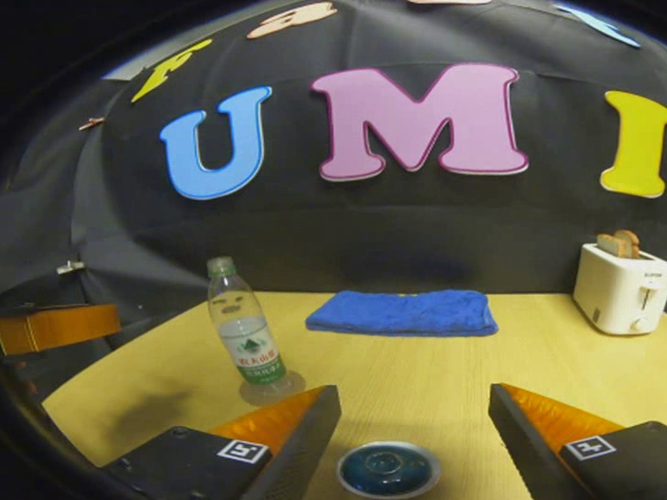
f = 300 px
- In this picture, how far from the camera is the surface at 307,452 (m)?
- 0.086 m
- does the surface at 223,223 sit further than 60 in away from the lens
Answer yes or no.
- no
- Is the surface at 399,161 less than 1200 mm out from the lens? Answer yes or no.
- yes
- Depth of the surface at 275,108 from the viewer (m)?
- 0.624 m
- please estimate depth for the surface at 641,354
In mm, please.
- 242 mm
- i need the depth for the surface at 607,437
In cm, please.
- 4.1 cm
